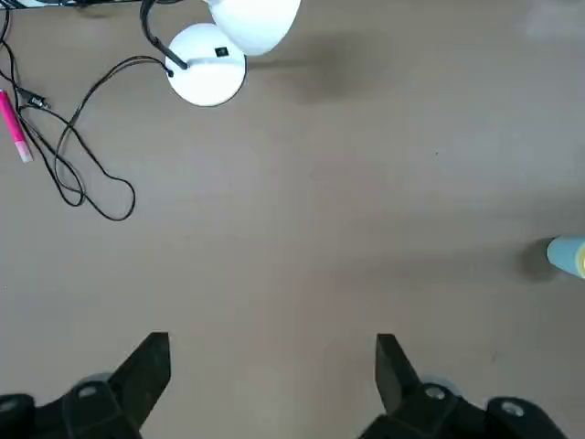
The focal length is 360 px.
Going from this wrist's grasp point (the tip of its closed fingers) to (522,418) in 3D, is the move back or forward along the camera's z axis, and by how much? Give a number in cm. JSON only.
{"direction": "back", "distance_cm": 7.1}

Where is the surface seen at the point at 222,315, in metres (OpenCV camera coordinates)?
(-0.133, 0.169, 0.662)

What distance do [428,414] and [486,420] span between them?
0.019 m

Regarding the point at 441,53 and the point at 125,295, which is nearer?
the point at 441,53

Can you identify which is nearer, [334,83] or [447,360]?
[334,83]

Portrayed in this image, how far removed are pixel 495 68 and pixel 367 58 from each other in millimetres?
226

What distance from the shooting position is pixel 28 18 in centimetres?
61.6

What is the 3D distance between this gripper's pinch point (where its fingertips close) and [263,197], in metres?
0.498

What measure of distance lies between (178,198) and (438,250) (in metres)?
0.483

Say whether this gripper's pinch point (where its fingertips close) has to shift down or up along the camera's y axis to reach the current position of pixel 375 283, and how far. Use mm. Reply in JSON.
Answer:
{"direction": "down", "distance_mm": 57}

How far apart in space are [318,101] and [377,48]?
136 mm

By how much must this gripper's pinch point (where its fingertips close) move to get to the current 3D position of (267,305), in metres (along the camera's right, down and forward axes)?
(-0.041, 0.099, 0.503)

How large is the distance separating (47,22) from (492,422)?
820 mm

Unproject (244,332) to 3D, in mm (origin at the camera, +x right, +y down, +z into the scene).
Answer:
(-93, 202, 664)

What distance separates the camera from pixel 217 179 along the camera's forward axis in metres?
0.640

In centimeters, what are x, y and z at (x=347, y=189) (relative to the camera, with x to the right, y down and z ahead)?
(9.7, -6.3, 63.9)

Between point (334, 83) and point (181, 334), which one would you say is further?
point (181, 334)

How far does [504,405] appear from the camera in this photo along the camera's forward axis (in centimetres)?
9.1

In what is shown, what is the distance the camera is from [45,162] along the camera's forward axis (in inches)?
25.12

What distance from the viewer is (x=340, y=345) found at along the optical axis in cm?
66.5

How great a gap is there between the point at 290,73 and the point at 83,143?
39.2 centimetres

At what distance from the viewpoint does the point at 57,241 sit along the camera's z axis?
2.138 feet

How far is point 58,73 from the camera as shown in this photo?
624 millimetres

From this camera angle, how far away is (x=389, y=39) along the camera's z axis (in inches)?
24.24

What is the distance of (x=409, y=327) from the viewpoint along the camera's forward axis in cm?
66.1
